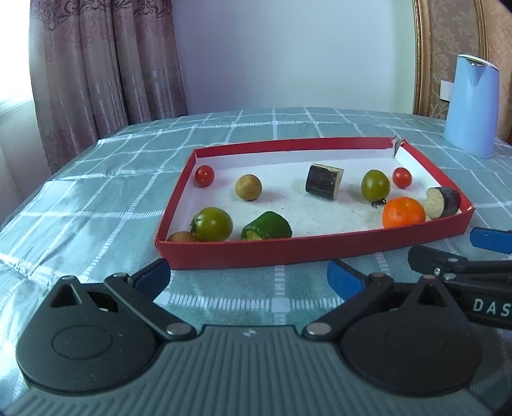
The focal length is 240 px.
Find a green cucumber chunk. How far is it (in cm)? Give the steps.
Location: (266, 226)
Endpoints: (244, 226), (288, 224)
Apparent size = sqrt((288 - 244)^2 + (226 - 224)^2) = 44 px
True size ≈ 3.6 cm
Distance = focal length * true size / apparent size = 240 * 3.6 / 44 = 19.6 cm
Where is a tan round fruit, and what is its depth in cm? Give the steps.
Location: (249, 187)
Endpoints: (235, 187), (262, 187)
Apparent size = 262 - 235 = 27 px
True size ≈ 3.0 cm
Distance = focal length * true size / apparent size = 240 * 3.0 / 27 = 26.7 cm
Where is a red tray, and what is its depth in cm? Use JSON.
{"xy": [307, 253], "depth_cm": 18.2}
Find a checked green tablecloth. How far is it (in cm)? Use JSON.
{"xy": [96, 205], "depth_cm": 29.9}
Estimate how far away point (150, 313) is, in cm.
6.6
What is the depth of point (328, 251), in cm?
18.2
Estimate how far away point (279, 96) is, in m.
1.153
